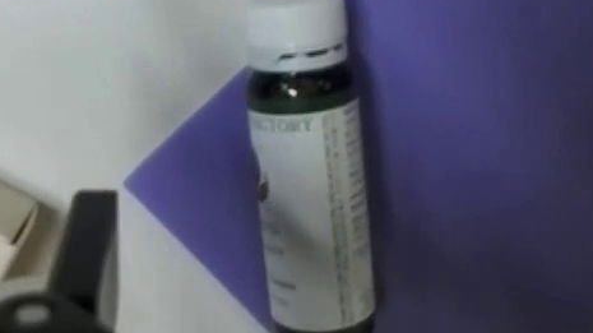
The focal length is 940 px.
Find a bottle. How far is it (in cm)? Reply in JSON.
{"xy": [299, 91], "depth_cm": 19.3}
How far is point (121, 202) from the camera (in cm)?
22.6
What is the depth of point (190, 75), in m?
0.22
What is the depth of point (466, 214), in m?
0.22
